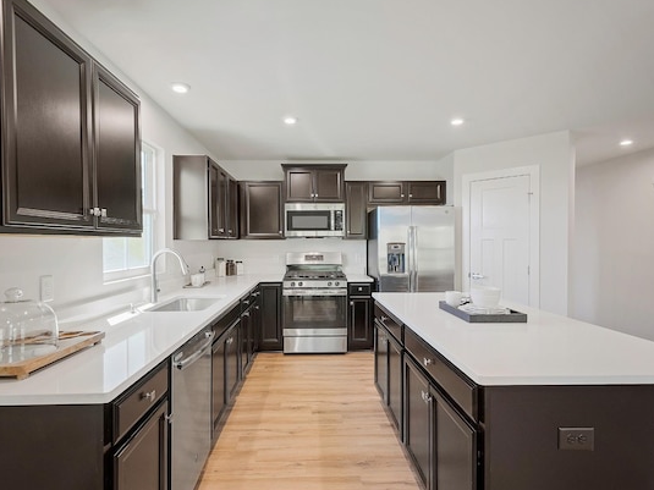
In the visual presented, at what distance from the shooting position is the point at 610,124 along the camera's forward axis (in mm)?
3400

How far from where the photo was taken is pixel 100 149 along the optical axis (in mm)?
1448

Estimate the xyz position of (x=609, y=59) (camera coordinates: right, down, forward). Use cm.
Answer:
(187, -124, 222)

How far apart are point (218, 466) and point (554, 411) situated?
1.89 meters

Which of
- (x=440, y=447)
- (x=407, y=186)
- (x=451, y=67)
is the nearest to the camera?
(x=440, y=447)

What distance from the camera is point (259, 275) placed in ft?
15.2

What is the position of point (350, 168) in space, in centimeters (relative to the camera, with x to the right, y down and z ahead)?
(34, -114, 486)

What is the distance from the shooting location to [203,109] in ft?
9.48

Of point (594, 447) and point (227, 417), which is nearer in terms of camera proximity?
point (594, 447)

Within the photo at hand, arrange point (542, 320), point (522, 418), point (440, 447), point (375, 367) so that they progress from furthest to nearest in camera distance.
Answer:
point (375, 367) → point (542, 320) → point (440, 447) → point (522, 418)

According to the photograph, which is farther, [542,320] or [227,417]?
[227,417]

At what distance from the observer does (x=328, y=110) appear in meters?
2.96

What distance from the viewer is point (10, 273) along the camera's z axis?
141 cm

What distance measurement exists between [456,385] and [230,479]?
150cm

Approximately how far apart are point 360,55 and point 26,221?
1.95m

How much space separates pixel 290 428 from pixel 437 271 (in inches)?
100

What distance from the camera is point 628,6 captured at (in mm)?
1718

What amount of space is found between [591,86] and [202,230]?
11.5 ft

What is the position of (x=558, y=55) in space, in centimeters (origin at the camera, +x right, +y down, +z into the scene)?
(149, -123, 215)

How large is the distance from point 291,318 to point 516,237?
2.85 meters

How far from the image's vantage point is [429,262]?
4.08 meters

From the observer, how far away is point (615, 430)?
1.15 meters

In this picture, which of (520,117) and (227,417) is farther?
(520,117)
